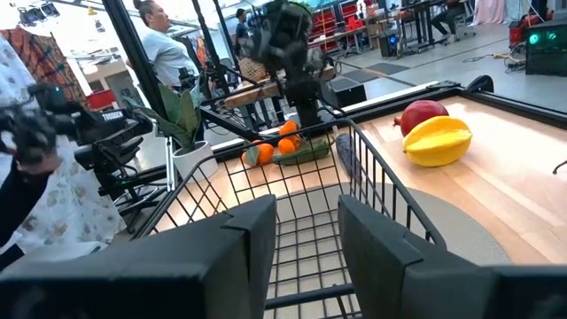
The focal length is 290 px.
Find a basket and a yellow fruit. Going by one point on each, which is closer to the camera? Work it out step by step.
Basket: at (304, 279), depth: about 32.3 cm
Yellow fruit: at (438, 140), depth: about 42.9 cm
Comparison: 32.3 < 42.9
Answer: basket
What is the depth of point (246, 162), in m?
0.683
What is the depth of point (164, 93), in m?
0.637
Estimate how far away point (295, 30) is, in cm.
54.9
